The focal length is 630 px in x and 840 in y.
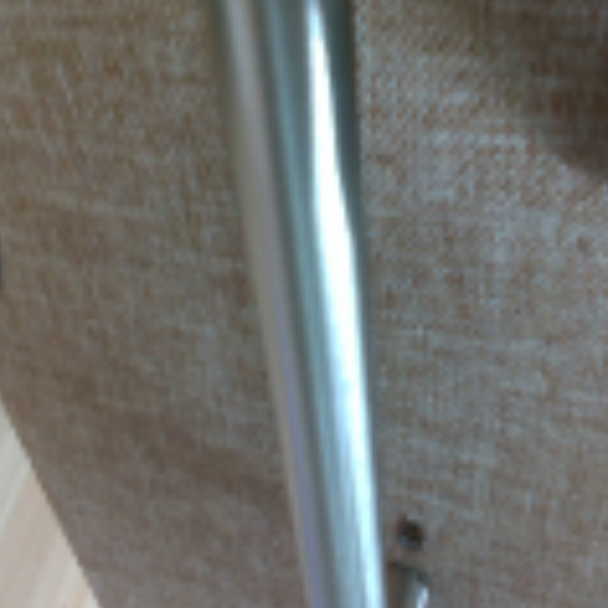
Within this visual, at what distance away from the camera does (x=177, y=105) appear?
11.3 centimetres

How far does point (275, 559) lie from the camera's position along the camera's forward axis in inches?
6.99

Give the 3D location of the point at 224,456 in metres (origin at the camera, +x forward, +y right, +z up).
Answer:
(0.161, -0.020, -0.029)

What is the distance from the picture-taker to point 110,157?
123mm

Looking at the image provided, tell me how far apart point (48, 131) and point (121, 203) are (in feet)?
0.055

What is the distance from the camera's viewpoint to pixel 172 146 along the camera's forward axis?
0.118 metres

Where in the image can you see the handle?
[311,306]

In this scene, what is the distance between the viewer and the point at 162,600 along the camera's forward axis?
209 mm

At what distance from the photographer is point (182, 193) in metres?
0.122

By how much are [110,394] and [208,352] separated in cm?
3.3

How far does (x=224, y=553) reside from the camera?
0.184 m

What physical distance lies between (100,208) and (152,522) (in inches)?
3.30

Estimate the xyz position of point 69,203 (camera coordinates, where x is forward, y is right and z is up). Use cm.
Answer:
(13.2, -4.9, 1.6)

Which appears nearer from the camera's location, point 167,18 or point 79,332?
point 167,18

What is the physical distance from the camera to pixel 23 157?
129mm

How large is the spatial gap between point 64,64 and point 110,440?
0.082 meters

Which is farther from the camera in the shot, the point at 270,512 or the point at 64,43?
the point at 270,512
